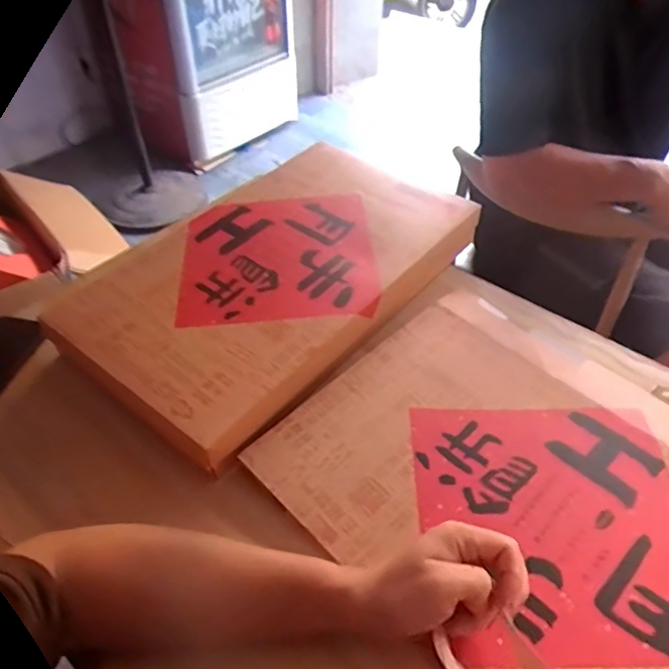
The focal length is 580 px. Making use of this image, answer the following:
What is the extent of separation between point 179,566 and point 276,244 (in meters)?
0.389

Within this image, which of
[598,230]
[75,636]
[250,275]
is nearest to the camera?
[75,636]

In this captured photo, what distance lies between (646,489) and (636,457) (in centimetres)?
3.2

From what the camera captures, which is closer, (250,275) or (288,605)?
(288,605)

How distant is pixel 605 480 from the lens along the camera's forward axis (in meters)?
0.543

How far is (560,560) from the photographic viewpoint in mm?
490

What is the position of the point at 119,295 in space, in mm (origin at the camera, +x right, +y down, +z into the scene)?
(-249, -45, 670)

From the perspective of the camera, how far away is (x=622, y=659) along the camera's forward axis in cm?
43.8

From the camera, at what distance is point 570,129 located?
3.409 feet

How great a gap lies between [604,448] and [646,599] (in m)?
0.143

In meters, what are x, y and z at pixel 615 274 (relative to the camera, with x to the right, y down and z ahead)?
(0.513, -0.110, 1.057)

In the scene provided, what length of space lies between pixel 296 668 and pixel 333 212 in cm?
52.9

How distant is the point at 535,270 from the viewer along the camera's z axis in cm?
117.7

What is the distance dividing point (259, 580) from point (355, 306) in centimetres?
30.6

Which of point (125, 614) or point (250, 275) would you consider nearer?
point (125, 614)

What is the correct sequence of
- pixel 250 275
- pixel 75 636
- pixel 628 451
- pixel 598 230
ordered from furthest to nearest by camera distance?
1. pixel 598 230
2. pixel 250 275
3. pixel 628 451
4. pixel 75 636

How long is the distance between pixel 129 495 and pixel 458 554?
313 mm

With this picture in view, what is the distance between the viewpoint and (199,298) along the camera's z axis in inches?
25.45

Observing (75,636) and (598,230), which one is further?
(598,230)

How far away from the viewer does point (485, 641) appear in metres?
0.449

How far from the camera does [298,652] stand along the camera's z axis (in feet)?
1.434

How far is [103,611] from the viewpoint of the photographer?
1.445 ft

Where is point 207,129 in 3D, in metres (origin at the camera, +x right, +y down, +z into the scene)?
(-0.533, -0.857, 2.418)
